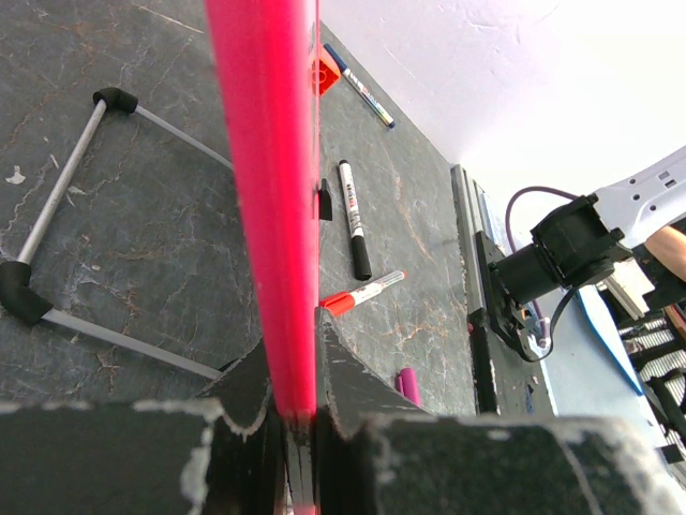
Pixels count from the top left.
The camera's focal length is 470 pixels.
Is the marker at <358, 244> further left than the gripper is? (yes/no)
no
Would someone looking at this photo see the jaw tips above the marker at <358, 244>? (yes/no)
No.
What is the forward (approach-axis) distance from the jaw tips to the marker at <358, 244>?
Counting only the direction the gripper points, the marker at <358, 244> is ahead of the jaw tips by 171 mm.
